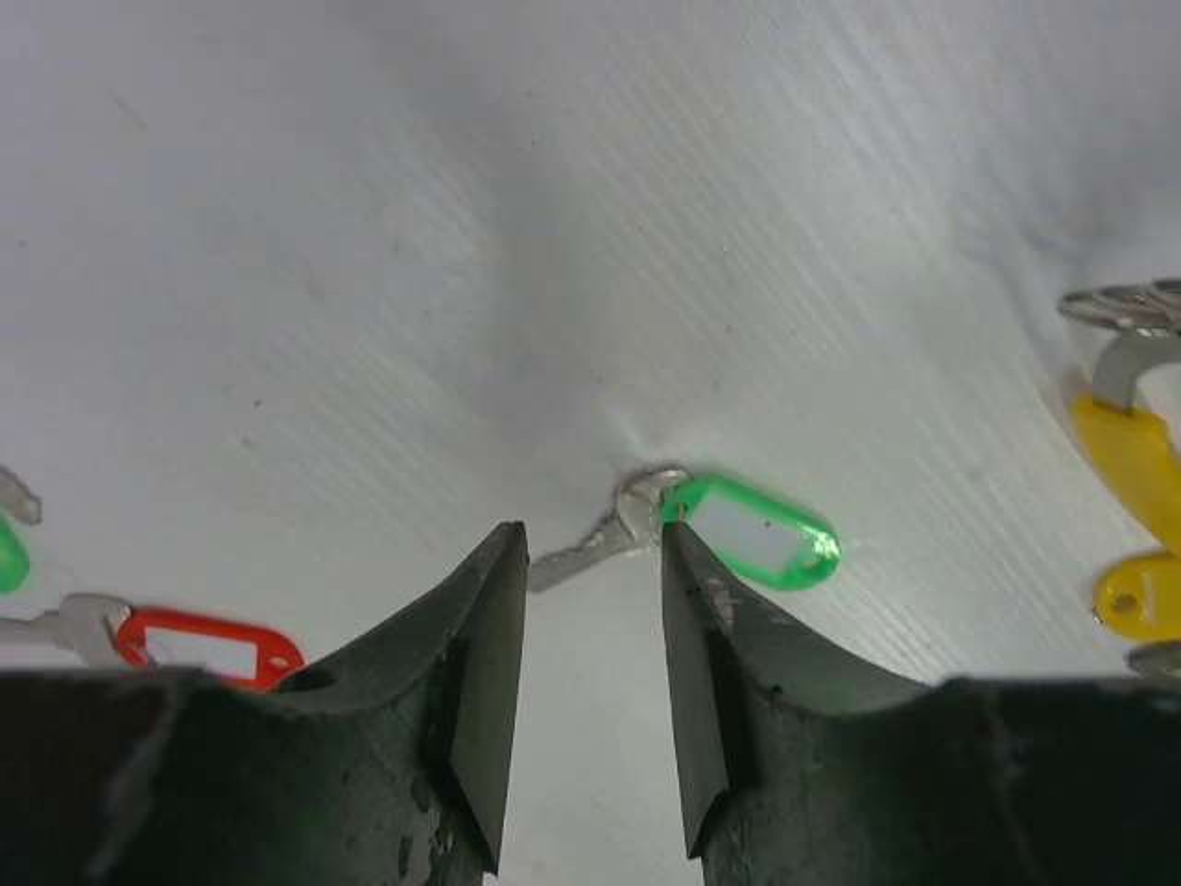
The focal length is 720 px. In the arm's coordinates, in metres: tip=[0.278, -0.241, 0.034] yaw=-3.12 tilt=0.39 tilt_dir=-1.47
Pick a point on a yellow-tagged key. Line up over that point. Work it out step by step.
Yellow-tagged key: pixel (1137, 595)
Spot straight below the gripper: (594, 480)
Gap right in the picture ≈ 0.136 m
Gap up in the picture ≈ -0.033 m
Picture right, in the arm's axes = (cos(yaw), sin(yaw)) = (cos(-3.12), sin(-3.12)) = (-1.000, -0.022)
Picture up, in the arm's axes = (-sin(yaw), cos(yaw)) = (0.022, -1.000)
Move = gap right · picture right + gap up · picture up = 0.136 · (-1.000, -0.022) + (-0.033) · (0.022, -1.000) = (-0.137, 0.030) m
New position = tip + move = (0.278, -0.241) + (-0.137, 0.030) = (0.141, -0.211) m
Length of the move = √((-0.137)² + 0.030²) = 0.140 m
Already lined up (within 0.02 m)? 0.140 ≥ 0.02, so no
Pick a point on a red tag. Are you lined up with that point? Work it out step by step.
Red tag: pixel (251, 656)
Spot straight below the gripper: (594, 480)
Gap right in the picture ≈ -0.095 m
Gap up in the picture ≈ -0.057 m
Picture right, in the arm's axes = (cos(yaw), sin(yaw)) = (cos(-3.12), sin(-3.12)) = (-1.000, -0.022)
Picture up, in the arm's axes = (-sin(yaw), cos(yaw)) = (0.022, -1.000)
Move = gap right · picture right + gap up · picture up = -0.095 · (-1.000, -0.022) + (-0.057) · (0.022, -1.000) = (0.094, 0.059) m
New position = tip + move = (0.278, -0.241) + (0.094, 0.059) = (0.372, -0.182) m
Length of the move = √(0.094² + 0.059²) = 0.111 m
Lined up (within 0.02 m)? 0.111 ≥ 0.02, so no
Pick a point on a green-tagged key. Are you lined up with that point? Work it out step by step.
Green-tagged key: pixel (777, 545)
Spot straight below the gripper: (594, 480)
Gap right in the picture ≈ 0.045 m
Gap up in the picture ≈ -0.019 m
Picture right, in the arm's axes = (cos(yaw), sin(yaw)) = (cos(-3.12), sin(-3.12)) = (-1.000, -0.022)
Picture up, in the arm's axes = (-sin(yaw), cos(yaw)) = (0.022, -1.000)
Move = gap right · picture right + gap up · picture up = 0.045 · (-1.000, -0.022) + (-0.019) · (0.022, -1.000) = (-0.045, 0.018) m
New position = tip + move = (0.278, -0.241) + (-0.045, 0.018) = (0.233, -0.223) m
Length of the move = √((-0.045)² + 0.018²) = 0.048 m
Lined up (within 0.02 m)? 0.048 ≥ 0.02, so no
